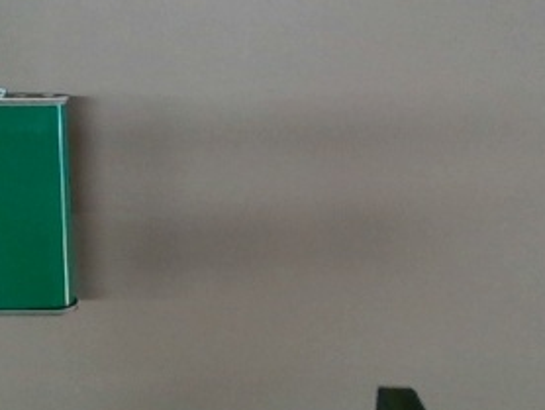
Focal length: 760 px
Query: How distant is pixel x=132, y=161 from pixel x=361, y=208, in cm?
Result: 18.6
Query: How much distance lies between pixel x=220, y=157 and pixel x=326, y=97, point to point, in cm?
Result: 9.5
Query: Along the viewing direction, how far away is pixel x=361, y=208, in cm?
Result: 61.8
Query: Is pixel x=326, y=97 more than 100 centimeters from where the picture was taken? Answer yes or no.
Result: no
